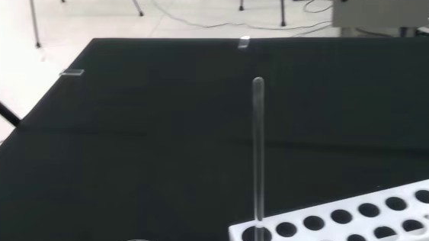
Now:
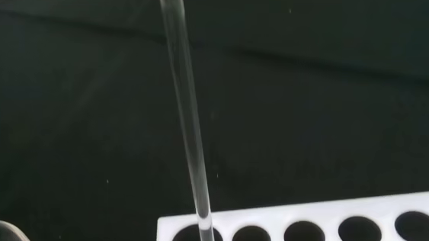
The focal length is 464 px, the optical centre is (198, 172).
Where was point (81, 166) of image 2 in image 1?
[139, 223]
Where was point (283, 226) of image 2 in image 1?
[301, 220]
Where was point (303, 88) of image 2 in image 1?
[277, 158]
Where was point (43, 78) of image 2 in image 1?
[89, 170]
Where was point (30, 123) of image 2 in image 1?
[90, 201]
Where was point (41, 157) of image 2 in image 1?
[107, 221]
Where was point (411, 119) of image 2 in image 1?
[347, 169]
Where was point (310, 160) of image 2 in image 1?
[293, 199]
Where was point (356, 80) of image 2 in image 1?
[309, 150]
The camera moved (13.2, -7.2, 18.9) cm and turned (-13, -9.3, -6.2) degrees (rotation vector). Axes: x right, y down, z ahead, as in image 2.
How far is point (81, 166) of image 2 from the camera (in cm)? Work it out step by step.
In image 1: (139, 223)
Lens distortion: small
With the camera's turn undone = (139, 223) rotated by (13, 9.3, 6.2) degrees = (215, 115)
Disparity in x = 215 − 81 = 134 px
Pixels from centre = 215 − 198 = 17 px
Depth = (focal length × move right − pixels from centre × move ahead) ÷ disparity = (464 × 13.2 − 17 × 18.9) ÷ 134 = (6124.8 − 321.3) ÷ 134 = 5803.5 ÷ 134 = 43.3 cm
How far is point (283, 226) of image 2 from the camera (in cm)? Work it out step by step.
In image 1: (301, 220)
Lens distortion: small
With the camera's turn undone = (301, 220) rotated by (13, 9.3, 6.2) degrees = (383, 130)
Disparity in x = 383 − 283 = 100 px
Pixels from centre = 383 − 198 = 185 px
Depth = (focal length × move right − pixels from centre × move ahead) ÷ disparity = (464 × 13.2 − 185 × 18.9) ÷ 100 = (6124.8 − 3496.5) ÷ 100 = 2628.3 ÷ 100 = 26.3 cm
